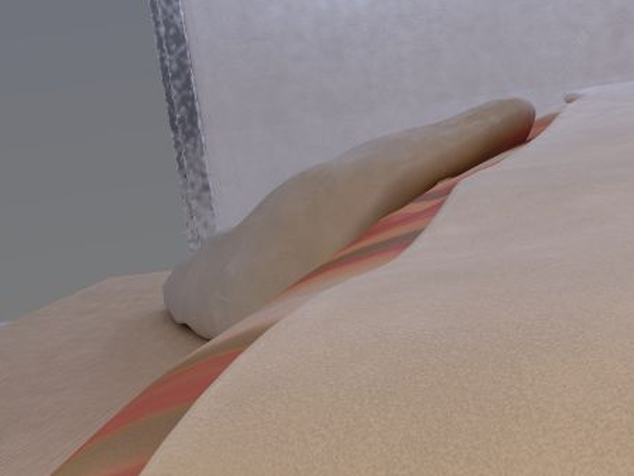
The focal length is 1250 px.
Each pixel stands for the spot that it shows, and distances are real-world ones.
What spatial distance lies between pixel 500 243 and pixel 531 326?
190 millimetres

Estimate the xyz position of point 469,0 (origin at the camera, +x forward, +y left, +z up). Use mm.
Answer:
(3287, -405, 629)

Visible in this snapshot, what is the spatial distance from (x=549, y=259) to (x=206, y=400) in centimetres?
16

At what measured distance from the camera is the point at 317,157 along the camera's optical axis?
11.4 feet

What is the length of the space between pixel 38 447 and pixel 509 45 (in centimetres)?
236

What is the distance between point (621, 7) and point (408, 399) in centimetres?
297

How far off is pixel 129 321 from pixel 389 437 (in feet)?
4.58

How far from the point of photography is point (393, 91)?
133 inches

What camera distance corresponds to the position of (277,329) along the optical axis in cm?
46

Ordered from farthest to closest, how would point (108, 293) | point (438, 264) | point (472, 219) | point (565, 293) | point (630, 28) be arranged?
point (630, 28), point (108, 293), point (472, 219), point (438, 264), point (565, 293)

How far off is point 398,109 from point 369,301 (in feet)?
9.67

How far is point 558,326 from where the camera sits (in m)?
0.40

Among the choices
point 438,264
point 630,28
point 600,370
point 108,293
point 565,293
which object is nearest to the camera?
point 600,370

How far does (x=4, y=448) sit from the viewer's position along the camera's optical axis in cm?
116

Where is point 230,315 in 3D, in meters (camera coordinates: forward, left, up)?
(1.39, 0.09, -0.09)

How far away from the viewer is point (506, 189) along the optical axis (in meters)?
0.74

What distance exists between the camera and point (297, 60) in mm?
3447

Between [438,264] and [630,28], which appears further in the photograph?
[630,28]

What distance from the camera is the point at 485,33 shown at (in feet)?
10.8

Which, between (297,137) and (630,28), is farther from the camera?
(297,137)

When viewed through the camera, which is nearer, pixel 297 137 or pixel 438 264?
pixel 438 264

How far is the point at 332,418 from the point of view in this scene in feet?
1.24

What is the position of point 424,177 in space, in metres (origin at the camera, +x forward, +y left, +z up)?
(1.40, -0.12, 0.07)
